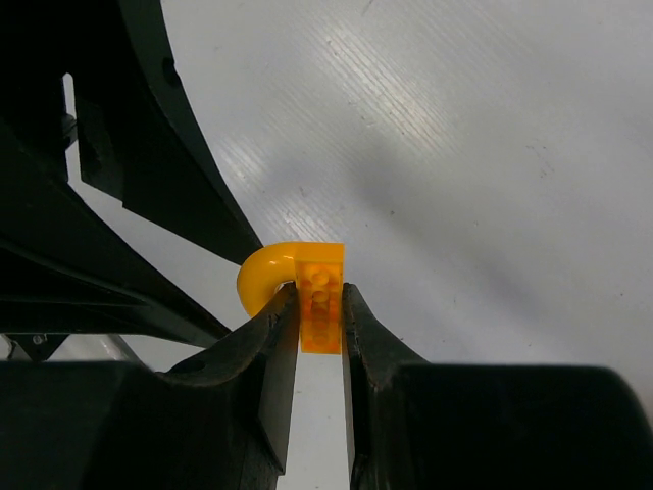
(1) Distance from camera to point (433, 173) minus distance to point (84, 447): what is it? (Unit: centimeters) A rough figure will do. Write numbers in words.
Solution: Twenty-eight centimetres
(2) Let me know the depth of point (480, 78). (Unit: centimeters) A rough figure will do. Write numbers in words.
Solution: Twenty-nine centimetres
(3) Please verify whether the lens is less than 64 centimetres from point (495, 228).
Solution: Yes
